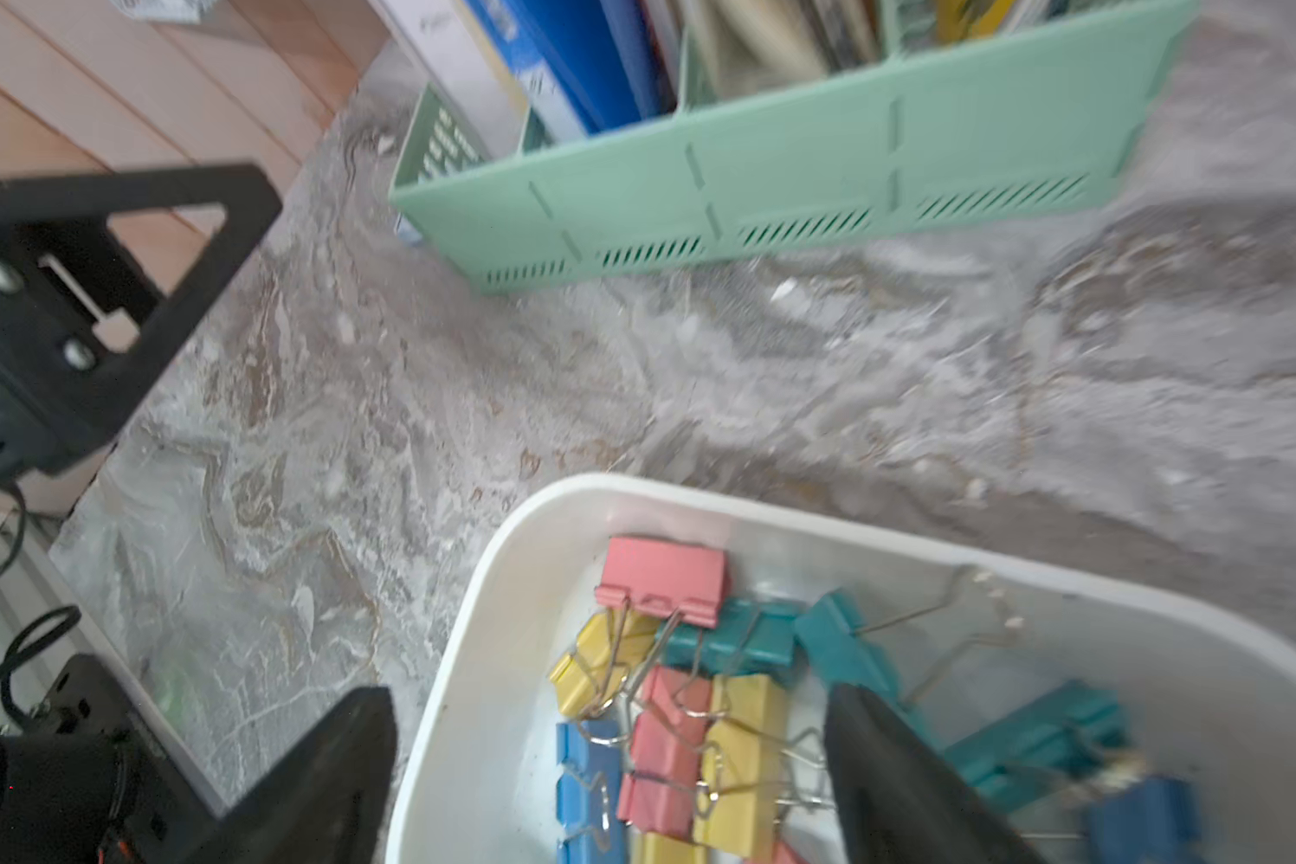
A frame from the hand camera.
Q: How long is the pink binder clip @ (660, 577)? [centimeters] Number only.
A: 4.9
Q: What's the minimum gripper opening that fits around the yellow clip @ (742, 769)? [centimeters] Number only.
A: 2.8
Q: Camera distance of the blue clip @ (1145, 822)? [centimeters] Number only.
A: 15.7
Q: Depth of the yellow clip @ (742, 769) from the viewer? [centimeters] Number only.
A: 19.9
